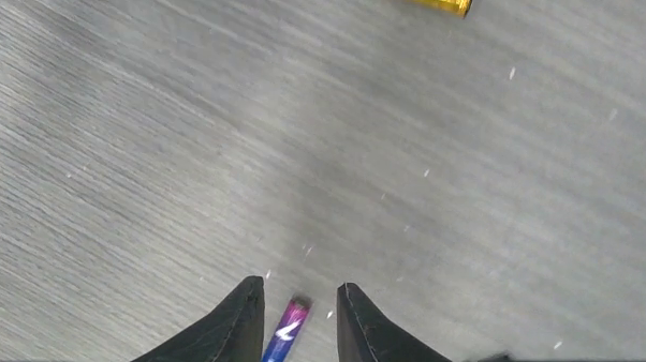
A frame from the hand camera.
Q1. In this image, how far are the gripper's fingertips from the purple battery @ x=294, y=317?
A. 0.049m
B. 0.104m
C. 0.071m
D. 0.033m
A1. C

